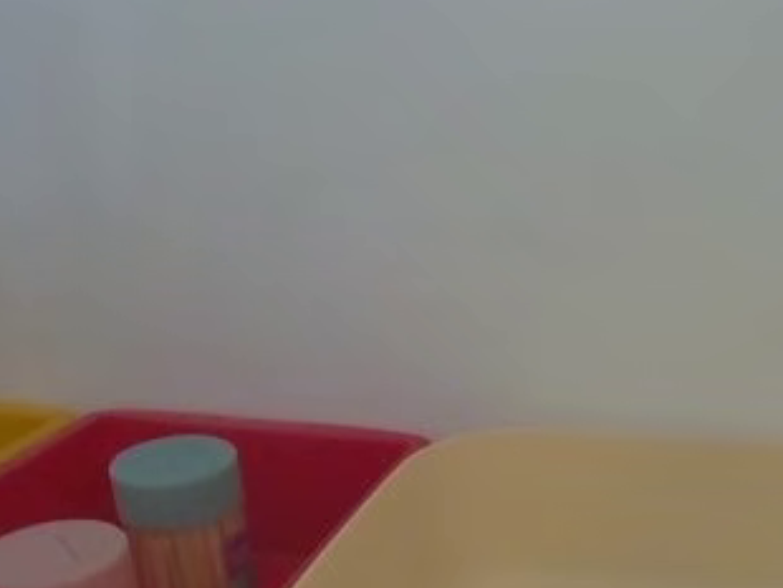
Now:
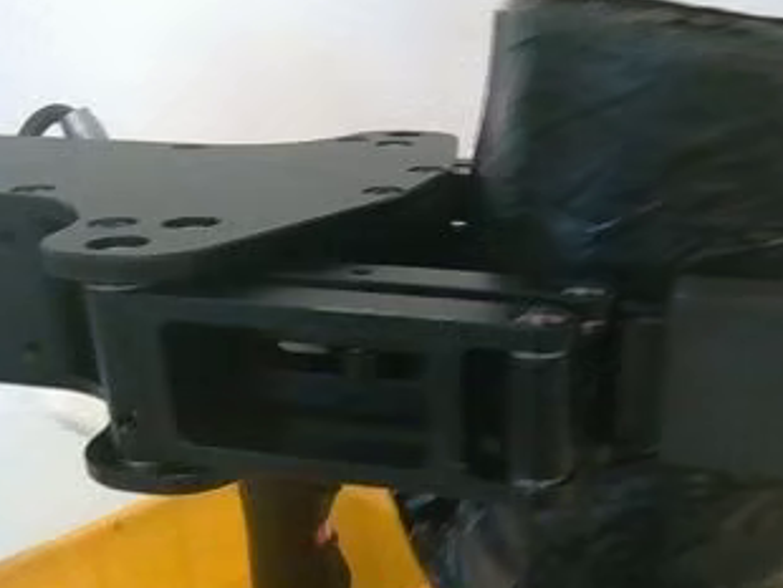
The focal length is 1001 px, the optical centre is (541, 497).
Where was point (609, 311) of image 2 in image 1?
moved
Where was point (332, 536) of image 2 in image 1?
out of view
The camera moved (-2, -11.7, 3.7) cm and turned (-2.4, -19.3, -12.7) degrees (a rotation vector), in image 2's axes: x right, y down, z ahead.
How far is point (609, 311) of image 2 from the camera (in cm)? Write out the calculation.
Match in image 1: it moved, so can't triangulate
Estimated depth ≈ 11.2 cm
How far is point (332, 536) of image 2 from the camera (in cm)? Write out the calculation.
Match in image 1: out of view, so can't triangulate
Estimated depth ≈ 49.2 cm
